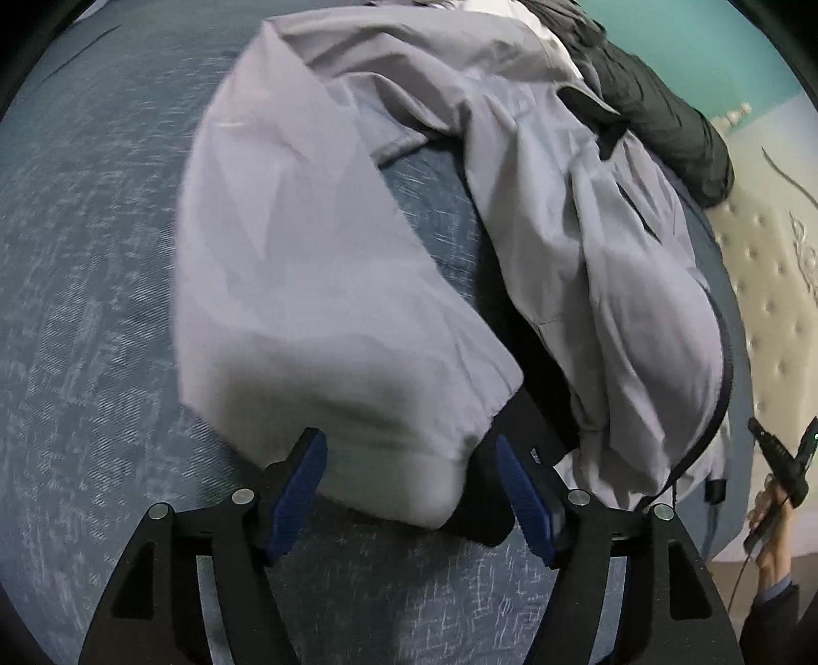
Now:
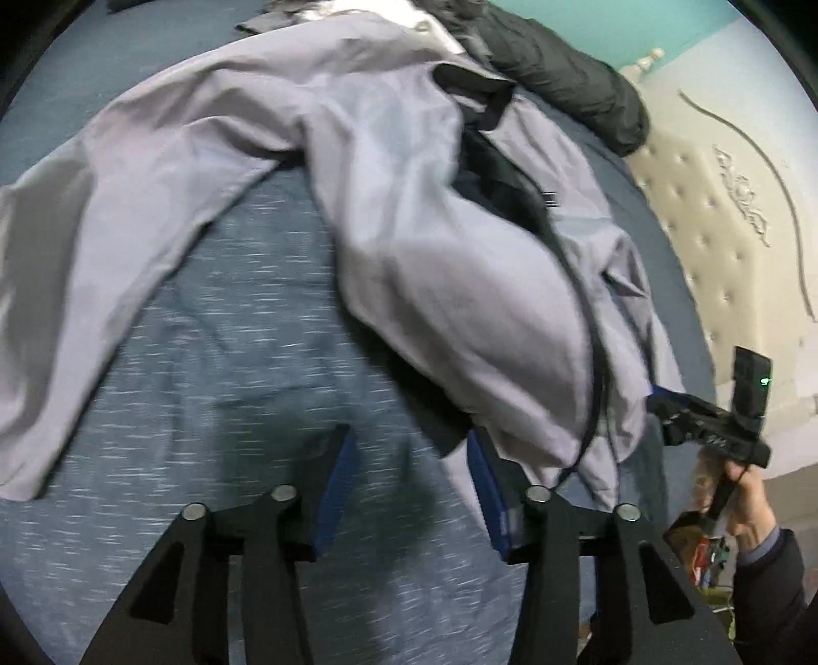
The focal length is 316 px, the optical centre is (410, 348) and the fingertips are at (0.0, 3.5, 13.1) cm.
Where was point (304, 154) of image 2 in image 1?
[462, 139]
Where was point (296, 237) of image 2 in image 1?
[446, 217]
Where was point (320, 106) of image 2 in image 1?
[484, 97]
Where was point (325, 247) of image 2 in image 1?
[473, 236]
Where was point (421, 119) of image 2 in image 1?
[558, 136]
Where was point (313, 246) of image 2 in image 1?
[460, 231]
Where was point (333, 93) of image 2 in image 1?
[488, 89]
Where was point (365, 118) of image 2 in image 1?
[522, 123]
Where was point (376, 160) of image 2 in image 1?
[545, 164]
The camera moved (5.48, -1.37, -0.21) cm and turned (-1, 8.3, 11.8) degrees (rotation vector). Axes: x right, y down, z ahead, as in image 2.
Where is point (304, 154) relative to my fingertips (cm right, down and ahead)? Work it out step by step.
Match in image 1: (462, 139)
Lens distortion: too large to triangulate
Estimated depth ≈ 21.3 cm
Right of the camera ≈ -8.7 cm
Down from the camera ≈ -16.0 cm
Offset = (right, down, depth) - fingertips = (-8.7, -16.0, 21.3) - (0.0, 3.5, 13.1) = (-8.7, -19.5, 8.2) cm
Would closing now pinch that exact spot? no
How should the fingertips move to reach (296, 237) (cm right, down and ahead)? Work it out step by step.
Match in image 1: (446, 217)
Lens distortion: too large to triangulate
Estimated depth ≈ 19.6 cm
Right of the camera ≈ -7.7 cm
Down from the camera ≈ -7.6 cm
Offset = (right, down, depth) - fingertips = (-7.7, -7.6, 19.6) - (0.0, 3.5, 13.1) = (-7.7, -11.1, 6.5) cm
Would closing now pinch that exact spot? no
